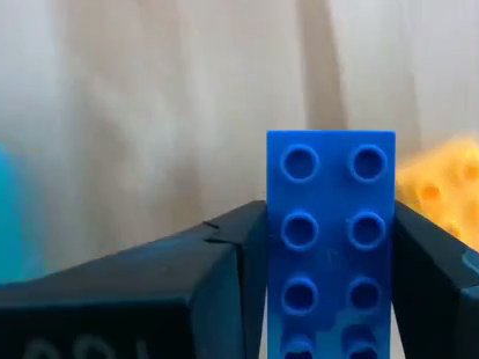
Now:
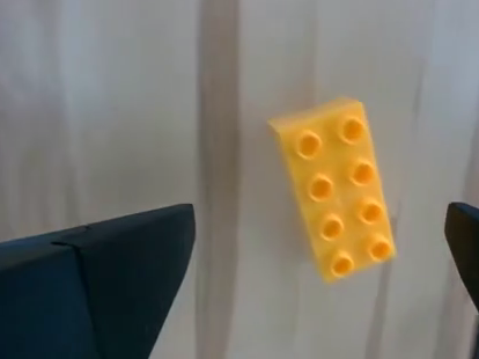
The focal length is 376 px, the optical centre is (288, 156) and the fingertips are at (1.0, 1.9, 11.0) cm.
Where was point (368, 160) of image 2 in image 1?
out of view
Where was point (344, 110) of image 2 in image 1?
[461, 148]
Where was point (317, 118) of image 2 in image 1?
[435, 160]
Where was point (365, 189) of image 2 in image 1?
out of view
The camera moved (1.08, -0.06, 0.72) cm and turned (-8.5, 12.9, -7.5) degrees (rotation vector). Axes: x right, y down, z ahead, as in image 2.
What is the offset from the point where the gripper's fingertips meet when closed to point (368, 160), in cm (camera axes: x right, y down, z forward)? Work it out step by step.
Same point in image 1: out of view, so can't triangulate
Depth ≈ 13.1 cm
Right of the camera = (x - centre x) · depth / focal length = (368 - 288) · 13.1 / 376 = 2.8 cm
Down from the camera = (y - centre y) · depth / focal length = (160 - 156) · 13.1 / 376 = 0.1 cm
From the fingertips = (right, down, depth) - fingertips = (2.8, 0.1, 13.1) - (1.0, 1.9, 11.0) = (1.8, -1.8, 2.1) cm
Is that point where the fingertips would close? no
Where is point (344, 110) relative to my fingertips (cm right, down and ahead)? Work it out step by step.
Same point in image 1: (461, 148)
Lens distortion: small
Without the rotation = (461, 148) rotated by (8.5, -12.9, 7.5) degrees = (371, 110)
Parallax in x = 371 - 344 = 27 px
Pixels from centre = 371 - 288 = 83 px
Depth = (focal length · move right - pixels from centre · move ahead) / parallax = (376 · 1.08 - 83 · 0.72) / 27 = (406.08 - 59.76) / 27 = 346.32 / 27 = 12.8 cm
Right of the camera = (x - centre x) · depth / focal length = (344 - 288) · 12.8 / 376 = 1.9 cm
Down from the camera = (y - centre y) · depth / focal length = (110 - 156) · 12.8 / 376 = -1.6 cm
From the fingertips = (right, down, depth) - fingertips = (1.9, -1.6, 12.8) - (1.0, 1.9, 11.0) = (0.9, -3.5, 1.8) cm
Is that point where the fingertips would close? no
